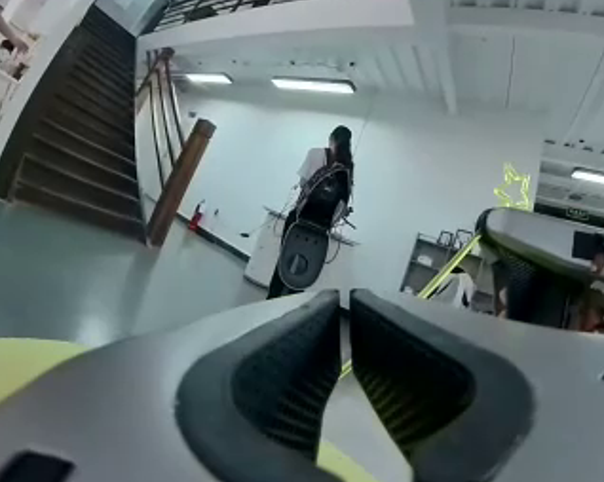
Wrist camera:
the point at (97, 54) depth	3.17 meters
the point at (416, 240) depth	2.52 meters
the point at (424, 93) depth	2.67 meters
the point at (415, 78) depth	2.47 meters
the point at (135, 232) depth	2.50 meters
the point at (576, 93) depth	1.58 meters
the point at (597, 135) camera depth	1.93 meters
